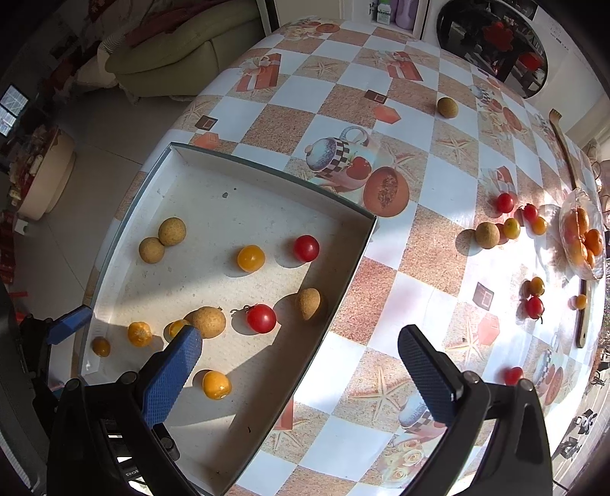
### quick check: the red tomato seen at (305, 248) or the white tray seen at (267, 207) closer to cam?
The red tomato, it seems.

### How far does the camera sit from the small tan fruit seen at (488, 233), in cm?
About 15.4 cm.

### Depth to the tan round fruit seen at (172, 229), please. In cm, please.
Maybe 18.0 cm.

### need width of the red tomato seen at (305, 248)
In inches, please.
I'd estimate 0.8 in.

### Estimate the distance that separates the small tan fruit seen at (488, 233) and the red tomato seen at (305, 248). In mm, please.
~161 mm

